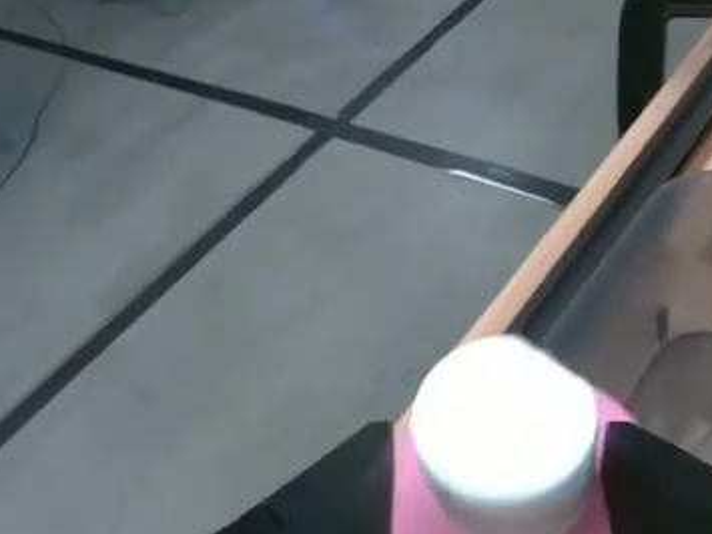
The white cap at pixel (504, 404) — how wide is it in reality in cm? Don't use digits. three centimetres
How far apart, point to point, are the white cap at pixel (504, 404) and the pink bottle at pixel (500, 526) in cm? Don't use digits. two centimetres
What is the depth value of the white cap at pixel (504, 404) in cm? Don't use digits. ten centimetres
i need the depth for the pink bottle at pixel (500, 526)
Report lengths in cm. Don't use digits. ten centimetres
